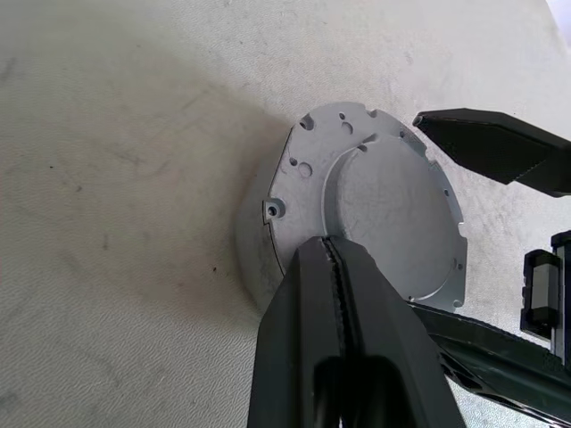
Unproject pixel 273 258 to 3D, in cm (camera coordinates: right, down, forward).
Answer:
(-0.4, 1.2, 10.1)

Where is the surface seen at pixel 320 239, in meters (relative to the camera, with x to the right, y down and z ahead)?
(0.009, 0.006, 0.096)

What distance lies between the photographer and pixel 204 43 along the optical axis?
0.148m

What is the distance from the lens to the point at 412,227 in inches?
5.04

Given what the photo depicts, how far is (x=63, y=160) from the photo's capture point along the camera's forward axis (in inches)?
4.16

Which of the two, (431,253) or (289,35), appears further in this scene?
(289,35)

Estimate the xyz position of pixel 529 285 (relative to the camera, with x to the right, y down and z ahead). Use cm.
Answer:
(9.5, 2.7, 13.7)

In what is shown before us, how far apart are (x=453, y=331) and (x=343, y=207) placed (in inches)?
1.84

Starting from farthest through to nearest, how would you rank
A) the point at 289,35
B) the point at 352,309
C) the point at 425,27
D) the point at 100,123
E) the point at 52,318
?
the point at 425,27 → the point at 289,35 → the point at 100,123 → the point at 52,318 → the point at 352,309

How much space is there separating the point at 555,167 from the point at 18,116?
0.189m

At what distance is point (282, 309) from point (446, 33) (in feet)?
0.974

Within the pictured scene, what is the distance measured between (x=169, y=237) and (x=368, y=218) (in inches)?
2.58

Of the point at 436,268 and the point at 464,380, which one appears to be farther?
the point at 436,268

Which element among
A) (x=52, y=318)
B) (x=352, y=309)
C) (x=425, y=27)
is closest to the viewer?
(x=352, y=309)

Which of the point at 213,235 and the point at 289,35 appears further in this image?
the point at 289,35

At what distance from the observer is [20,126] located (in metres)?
0.102

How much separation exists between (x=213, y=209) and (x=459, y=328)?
86 millimetres

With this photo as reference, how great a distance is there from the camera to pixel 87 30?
12.2cm

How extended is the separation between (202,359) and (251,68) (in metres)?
0.122

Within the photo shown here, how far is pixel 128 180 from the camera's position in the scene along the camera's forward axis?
0.114 meters

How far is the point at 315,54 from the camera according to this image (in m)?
0.185

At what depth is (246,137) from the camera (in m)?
0.146

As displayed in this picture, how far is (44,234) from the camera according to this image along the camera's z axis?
0.098 m
